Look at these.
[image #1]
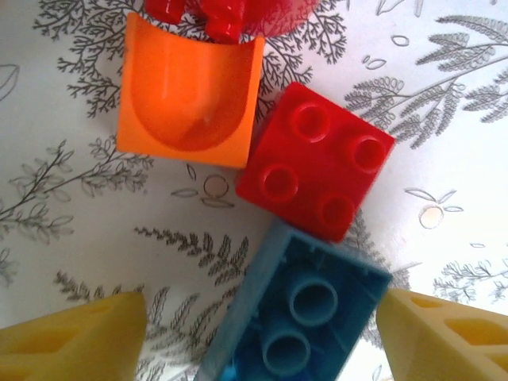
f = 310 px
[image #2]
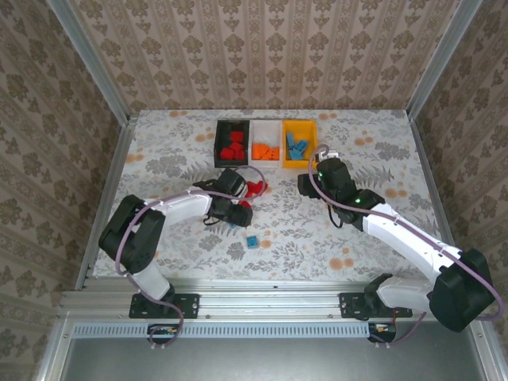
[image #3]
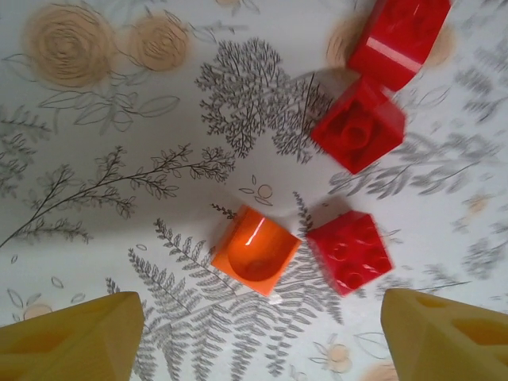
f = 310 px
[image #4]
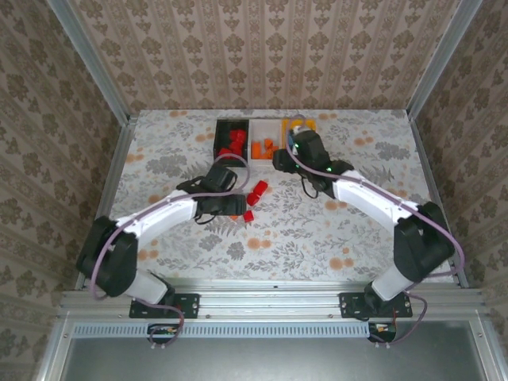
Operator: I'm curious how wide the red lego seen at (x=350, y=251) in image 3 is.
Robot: I'd say 3.1 centimeters.
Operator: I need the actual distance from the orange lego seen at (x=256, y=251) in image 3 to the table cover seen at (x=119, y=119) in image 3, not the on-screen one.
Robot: Somewhere around 9.2 centimeters.
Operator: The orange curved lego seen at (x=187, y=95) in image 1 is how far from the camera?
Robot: Maybe 8.0 centimeters.
